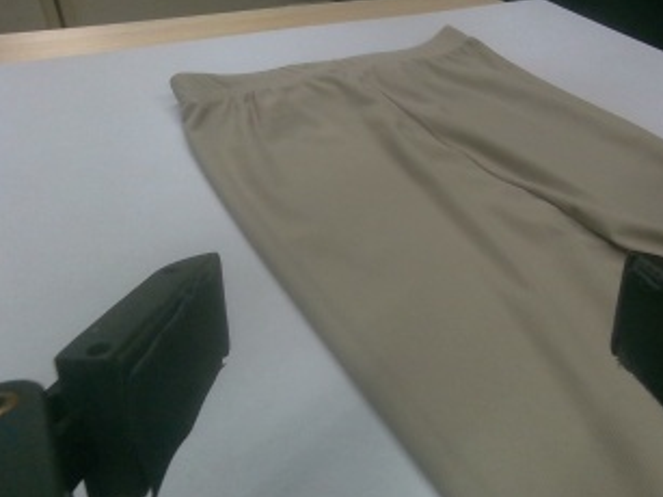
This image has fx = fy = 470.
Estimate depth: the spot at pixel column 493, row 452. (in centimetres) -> About 16 centimetres.
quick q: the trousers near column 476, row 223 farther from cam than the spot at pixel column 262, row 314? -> Yes.
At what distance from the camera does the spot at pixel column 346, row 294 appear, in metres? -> 0.20 metres.
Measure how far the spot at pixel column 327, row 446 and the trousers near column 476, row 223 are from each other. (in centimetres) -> About 14 centimetres, straight-line.
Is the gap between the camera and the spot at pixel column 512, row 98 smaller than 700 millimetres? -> Yes.
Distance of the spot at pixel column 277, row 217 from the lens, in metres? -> I'd say 0.23 metres.
